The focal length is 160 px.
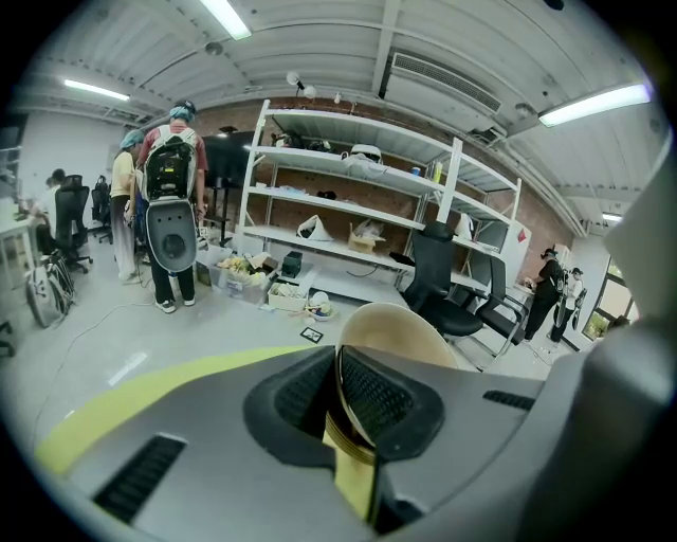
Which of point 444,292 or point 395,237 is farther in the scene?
point 395,237

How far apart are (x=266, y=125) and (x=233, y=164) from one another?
84.5 centimetres

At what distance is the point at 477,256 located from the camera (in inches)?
77.24

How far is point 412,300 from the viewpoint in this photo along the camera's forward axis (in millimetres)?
1252

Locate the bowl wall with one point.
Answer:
(397, 338)

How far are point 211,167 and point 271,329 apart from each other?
7.060 ft

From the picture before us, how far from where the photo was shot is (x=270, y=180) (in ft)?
6.488

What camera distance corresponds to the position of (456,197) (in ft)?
4.470

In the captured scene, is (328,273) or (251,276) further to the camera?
(328,273)

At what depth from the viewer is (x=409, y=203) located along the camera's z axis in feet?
6.614

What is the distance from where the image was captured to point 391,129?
1.218m

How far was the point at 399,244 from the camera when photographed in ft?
7.047

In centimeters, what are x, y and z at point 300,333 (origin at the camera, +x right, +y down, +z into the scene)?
(-29.6, 54.8, 122.3)

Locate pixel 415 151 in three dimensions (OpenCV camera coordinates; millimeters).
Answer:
(921, -1361, 1563)

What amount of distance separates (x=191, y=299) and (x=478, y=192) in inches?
149.20

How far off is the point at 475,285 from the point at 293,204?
2647mm

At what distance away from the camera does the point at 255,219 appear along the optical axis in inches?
84.25
